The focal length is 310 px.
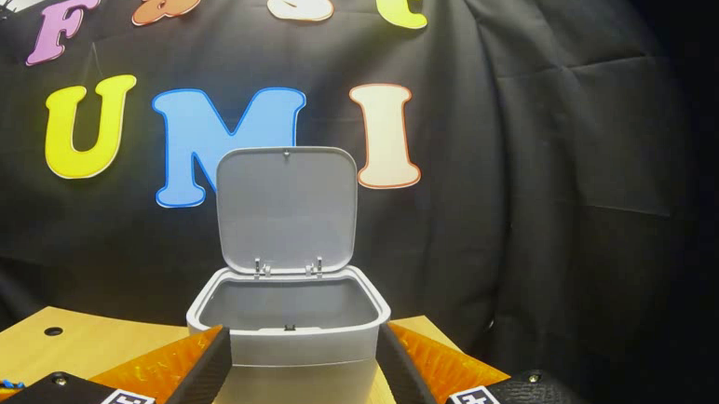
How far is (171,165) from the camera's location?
22.00 inches

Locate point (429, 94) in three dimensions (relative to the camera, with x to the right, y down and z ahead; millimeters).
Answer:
(200, -325, 741)

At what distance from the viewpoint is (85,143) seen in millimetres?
473

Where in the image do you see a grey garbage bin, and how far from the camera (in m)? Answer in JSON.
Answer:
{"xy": [291, 366], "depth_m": 0.225}

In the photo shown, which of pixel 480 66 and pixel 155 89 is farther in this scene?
pixel 480 66

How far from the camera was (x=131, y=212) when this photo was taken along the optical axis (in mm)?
533

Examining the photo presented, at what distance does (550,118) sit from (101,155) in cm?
114.7

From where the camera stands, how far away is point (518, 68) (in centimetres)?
69.5

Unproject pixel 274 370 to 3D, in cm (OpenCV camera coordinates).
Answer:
(-7.0, 17.6, 22.2)

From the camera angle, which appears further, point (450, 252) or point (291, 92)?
point (450, 252)

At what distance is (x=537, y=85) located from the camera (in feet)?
2.159

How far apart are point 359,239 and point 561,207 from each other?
0.551 m

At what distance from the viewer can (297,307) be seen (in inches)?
16.64

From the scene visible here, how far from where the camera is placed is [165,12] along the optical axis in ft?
1.701

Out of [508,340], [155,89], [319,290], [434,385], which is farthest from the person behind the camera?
[508,340]

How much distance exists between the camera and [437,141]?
752 mm

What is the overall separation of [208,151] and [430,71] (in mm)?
630

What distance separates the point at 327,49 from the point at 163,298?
816 millimetres
